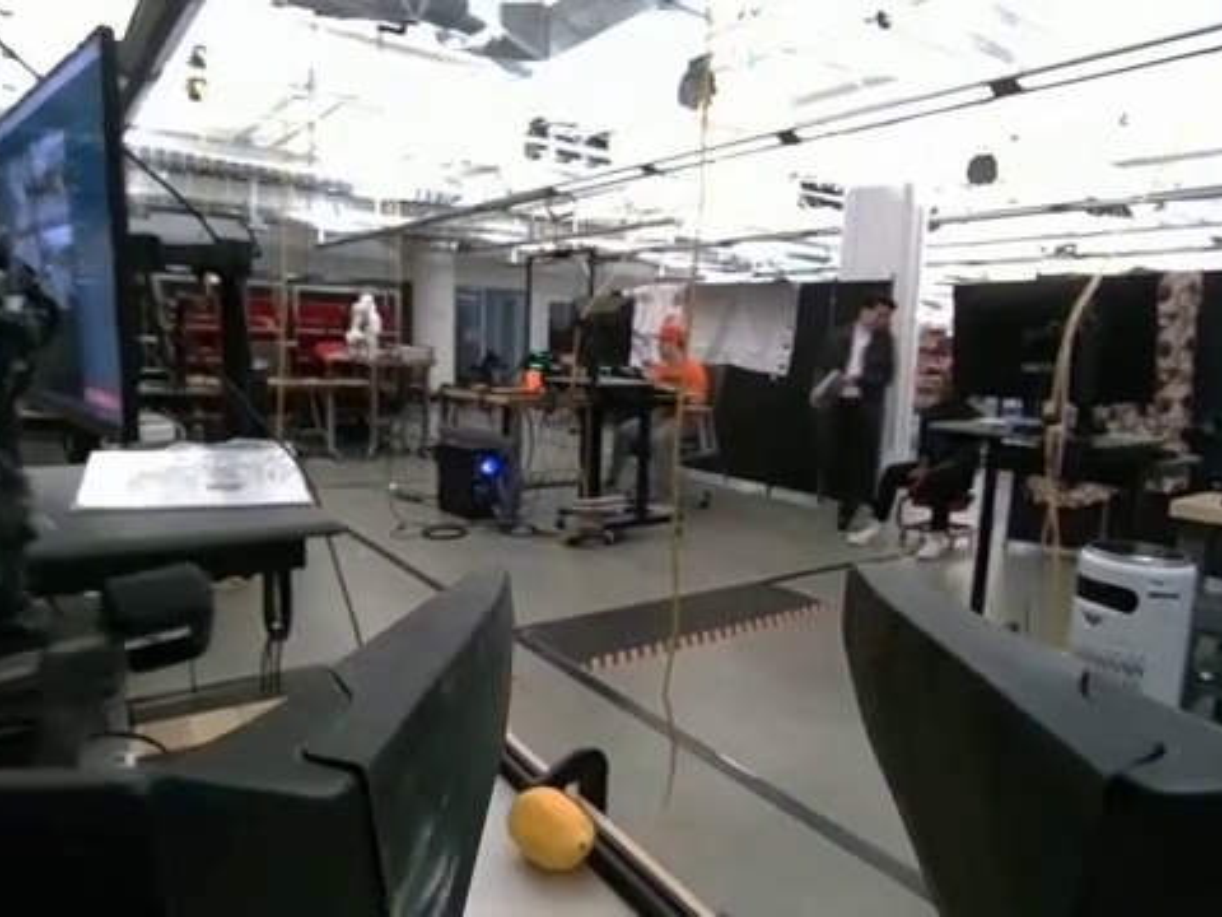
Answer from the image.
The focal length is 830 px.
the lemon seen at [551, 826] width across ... 5.6 cm
